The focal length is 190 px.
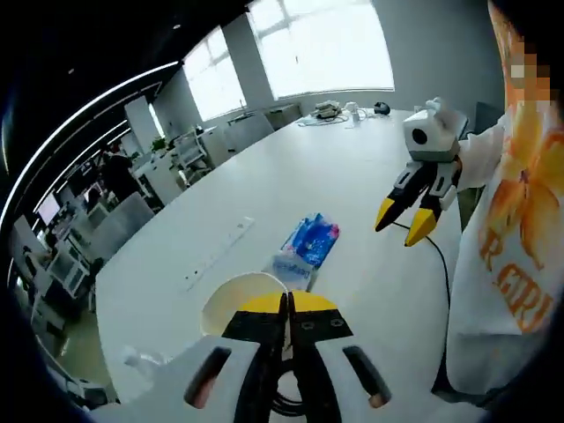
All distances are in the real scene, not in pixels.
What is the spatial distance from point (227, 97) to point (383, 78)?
2730 mm

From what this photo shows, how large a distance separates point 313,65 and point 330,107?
1.115 meters

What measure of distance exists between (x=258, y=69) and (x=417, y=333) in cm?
318.0

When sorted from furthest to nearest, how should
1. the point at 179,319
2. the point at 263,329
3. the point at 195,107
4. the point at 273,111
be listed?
the point at 195,107 → the point at 273,111 → the point at 179,319 → the point at 263,329

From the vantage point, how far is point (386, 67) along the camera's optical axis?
1.411m

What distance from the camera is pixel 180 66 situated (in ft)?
9.574

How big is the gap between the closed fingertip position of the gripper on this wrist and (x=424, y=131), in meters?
0.234

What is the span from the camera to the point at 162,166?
2.493m

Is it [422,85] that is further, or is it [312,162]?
[422,85]

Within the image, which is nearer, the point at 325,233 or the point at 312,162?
the point at 325,233

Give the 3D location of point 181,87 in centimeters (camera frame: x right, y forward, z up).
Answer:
(-266.5, 335.5, 304.9)

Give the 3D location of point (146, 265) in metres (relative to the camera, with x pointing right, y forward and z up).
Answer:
(-0.508, 0.508, -0.203)

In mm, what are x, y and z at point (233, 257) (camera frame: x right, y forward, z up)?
(-139, 459, -125)

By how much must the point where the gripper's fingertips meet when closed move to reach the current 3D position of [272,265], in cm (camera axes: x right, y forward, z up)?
(-2.9, 26.6, -7.1)

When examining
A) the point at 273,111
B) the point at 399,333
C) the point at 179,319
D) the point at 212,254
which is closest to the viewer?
the point at 399,333

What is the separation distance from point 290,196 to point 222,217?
24.3cm

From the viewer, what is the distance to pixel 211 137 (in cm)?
298.5

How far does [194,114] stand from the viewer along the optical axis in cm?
373.3

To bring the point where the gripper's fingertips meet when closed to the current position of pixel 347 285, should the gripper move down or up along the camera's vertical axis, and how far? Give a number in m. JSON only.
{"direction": "down", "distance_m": 0.098}

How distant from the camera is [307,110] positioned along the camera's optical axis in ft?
7.648

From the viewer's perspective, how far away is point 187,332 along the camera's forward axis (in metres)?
0.303

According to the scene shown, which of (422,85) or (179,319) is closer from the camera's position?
(179,319)

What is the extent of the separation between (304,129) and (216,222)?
37.36 inches

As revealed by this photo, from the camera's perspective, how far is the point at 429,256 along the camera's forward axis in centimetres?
30.9

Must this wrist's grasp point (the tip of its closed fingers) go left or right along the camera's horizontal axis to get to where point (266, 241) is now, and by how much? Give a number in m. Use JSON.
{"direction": "left", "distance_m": 0.052}

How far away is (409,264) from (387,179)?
336 millimetres

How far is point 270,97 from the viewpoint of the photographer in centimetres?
250.5
